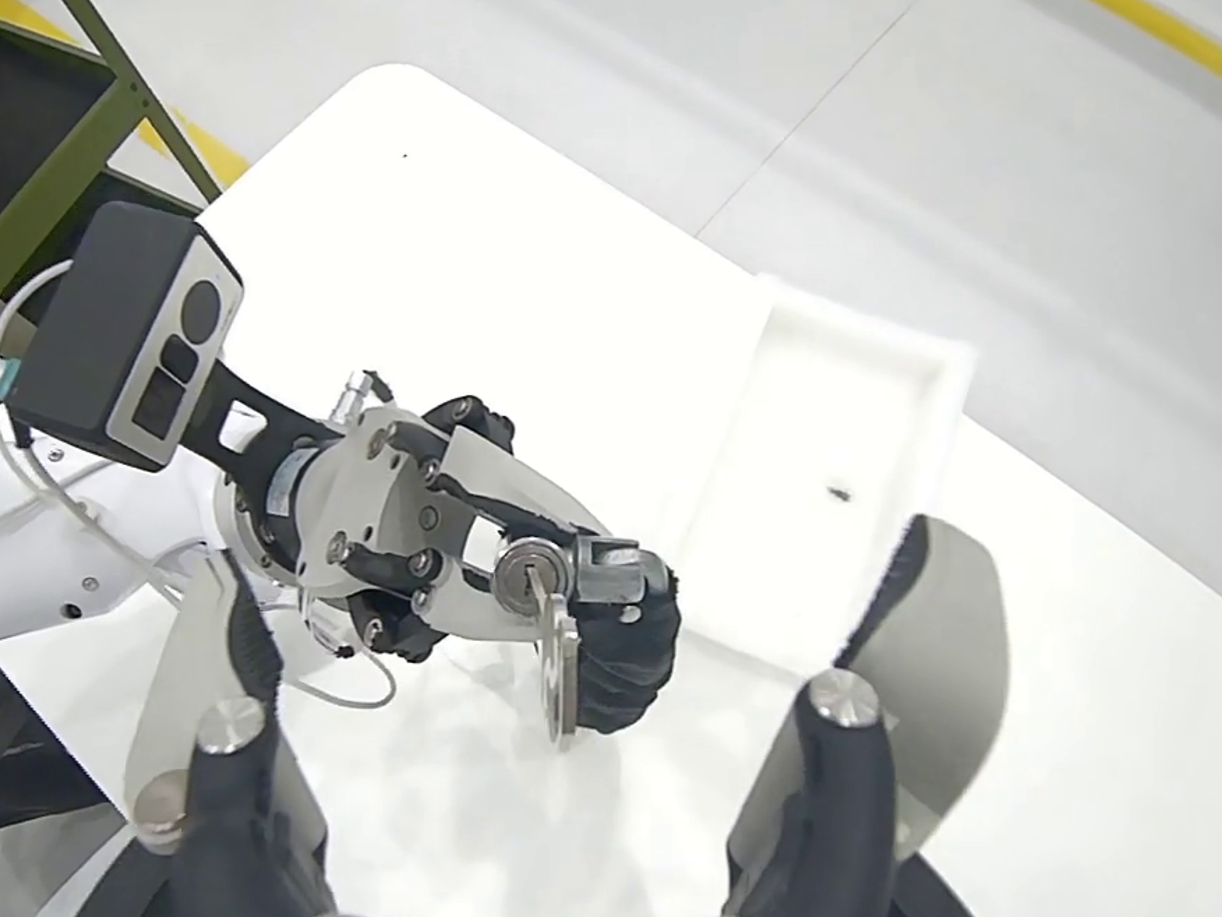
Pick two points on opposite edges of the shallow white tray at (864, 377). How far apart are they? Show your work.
Physical size ≈ 24.9 cm
Edge pixels: (741, 651), (874, 318)
Size in the image = sqrt((874 - 741)^2 + (651 - 318)^2) = 359 px
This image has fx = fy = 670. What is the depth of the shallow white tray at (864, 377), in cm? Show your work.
Depth = focal length * physical size / size in the image = 670 * 24.9 / 359 = 46.5 cm
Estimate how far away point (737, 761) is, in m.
0.429
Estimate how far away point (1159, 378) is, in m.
1.132
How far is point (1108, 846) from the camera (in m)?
0.397
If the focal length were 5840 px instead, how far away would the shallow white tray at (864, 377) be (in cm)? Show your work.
Depth = focal length * physical size / size in the image = 5840 * 24.9 / 359 = 405.1 cm
